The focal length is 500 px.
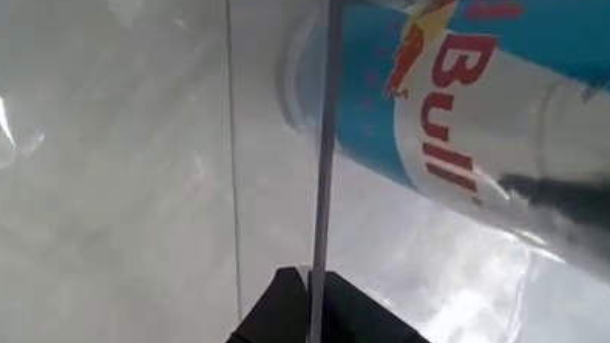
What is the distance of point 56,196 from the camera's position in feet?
0.62

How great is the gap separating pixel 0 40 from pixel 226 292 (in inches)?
5.59

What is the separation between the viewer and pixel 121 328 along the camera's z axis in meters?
0.22

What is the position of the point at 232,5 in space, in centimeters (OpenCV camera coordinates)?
(-2.8, -6.3, 19.4)

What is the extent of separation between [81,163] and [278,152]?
0.08m

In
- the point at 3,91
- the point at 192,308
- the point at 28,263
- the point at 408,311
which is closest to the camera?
the point at 3,91

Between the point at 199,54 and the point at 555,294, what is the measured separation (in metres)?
0.27

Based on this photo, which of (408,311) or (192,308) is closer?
(192,308)

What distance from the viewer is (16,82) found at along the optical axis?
171 mm

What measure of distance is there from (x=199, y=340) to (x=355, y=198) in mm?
104

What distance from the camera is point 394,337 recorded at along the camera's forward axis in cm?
7.3

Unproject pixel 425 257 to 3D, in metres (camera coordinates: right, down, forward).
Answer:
(0.061, 0.045, 0.263)

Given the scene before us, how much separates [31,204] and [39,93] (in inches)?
1.72

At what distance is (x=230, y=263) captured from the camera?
0.765ft

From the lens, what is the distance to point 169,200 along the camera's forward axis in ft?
0.69

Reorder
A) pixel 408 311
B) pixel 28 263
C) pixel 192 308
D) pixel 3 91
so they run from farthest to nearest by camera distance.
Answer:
pixel 408 311 > pixel 192 308 > pixel 28 263 > pixel 3 91

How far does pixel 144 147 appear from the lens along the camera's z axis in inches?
7.81

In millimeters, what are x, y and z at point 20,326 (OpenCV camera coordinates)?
(-121, 66, 201)

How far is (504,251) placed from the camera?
28.8 cm

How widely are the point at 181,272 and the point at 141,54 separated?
9.8cm

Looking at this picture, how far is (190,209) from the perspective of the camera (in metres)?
0.22

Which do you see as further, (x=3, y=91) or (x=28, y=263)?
(x=28, y=263)

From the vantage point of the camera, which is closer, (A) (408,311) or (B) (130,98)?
(B) (130,98)
